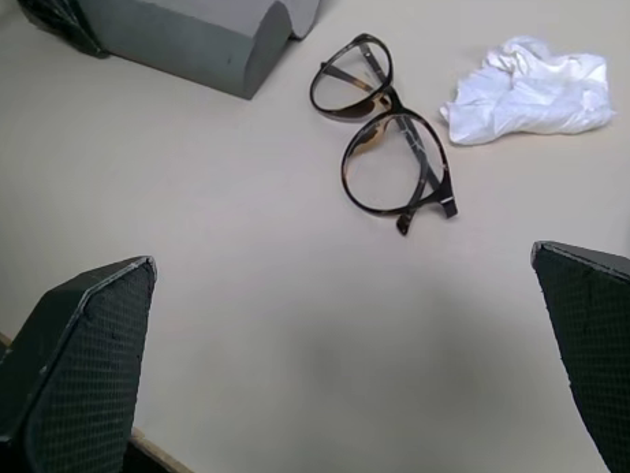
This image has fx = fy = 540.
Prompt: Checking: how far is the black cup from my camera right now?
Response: not in the image

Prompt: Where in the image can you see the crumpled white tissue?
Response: [529, 89]

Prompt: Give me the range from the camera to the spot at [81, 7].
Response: roughly 29.6 cm

